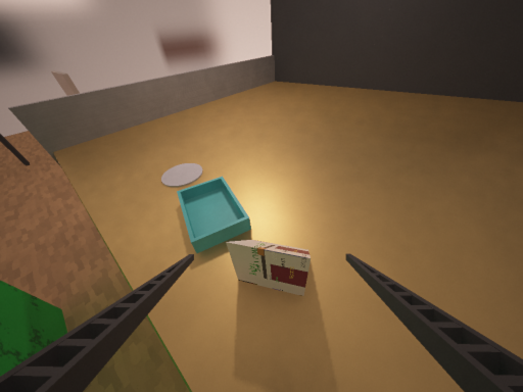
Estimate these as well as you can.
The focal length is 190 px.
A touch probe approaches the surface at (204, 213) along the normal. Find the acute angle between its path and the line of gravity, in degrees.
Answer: 0 deg
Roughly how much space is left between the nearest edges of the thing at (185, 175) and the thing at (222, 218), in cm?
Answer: 5.4 cm
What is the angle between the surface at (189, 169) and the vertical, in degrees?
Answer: 90 deg
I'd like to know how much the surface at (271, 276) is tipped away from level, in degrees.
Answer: 90 deg
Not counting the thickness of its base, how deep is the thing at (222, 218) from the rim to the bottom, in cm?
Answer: 2.3 cm
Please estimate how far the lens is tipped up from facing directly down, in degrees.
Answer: 49 deg
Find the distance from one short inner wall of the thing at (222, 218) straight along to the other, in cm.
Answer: 12.5 cm
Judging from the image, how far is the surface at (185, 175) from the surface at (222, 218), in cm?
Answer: 18.7 cm
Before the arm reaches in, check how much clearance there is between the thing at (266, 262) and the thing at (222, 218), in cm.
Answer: 2.0 cm
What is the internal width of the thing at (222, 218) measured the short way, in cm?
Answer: 8.2 cm
